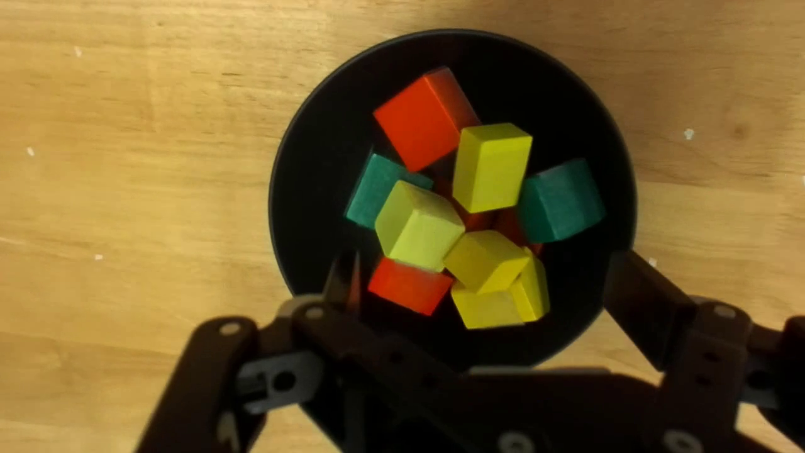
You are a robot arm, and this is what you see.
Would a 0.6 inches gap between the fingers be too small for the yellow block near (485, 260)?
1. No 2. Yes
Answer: 2
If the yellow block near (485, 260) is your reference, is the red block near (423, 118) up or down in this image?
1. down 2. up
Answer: 2
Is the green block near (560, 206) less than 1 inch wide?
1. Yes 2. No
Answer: 2
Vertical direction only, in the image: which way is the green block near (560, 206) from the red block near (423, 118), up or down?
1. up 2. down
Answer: 2
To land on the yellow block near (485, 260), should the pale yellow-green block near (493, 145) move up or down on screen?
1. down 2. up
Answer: 1
